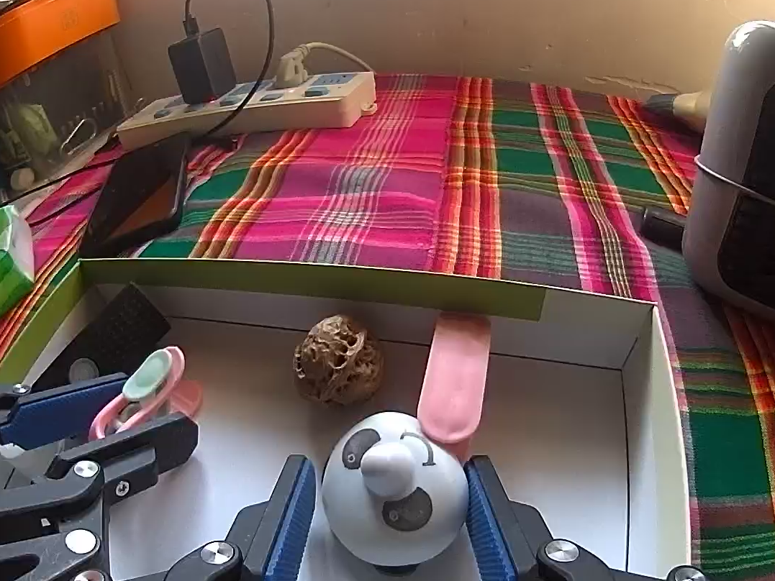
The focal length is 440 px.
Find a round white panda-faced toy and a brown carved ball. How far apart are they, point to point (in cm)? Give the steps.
Round white panda-faced toy: pixel (393, 489), depth ≈ 10.8 cm
Brown carved ball: pixel (341, 356), depth ≈ 13.2 cm
Offset in the image plane ≈ 3.7 cm
Depth offset = 13.2 − 10.8 = 2.4 cm
Straight-line distance = √(offset in the image plane² + depth offset²) = √(3.7² + 2.4²) = 4.4 cm
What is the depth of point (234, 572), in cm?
7.5
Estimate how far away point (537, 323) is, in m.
0.14
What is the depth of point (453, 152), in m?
0.26
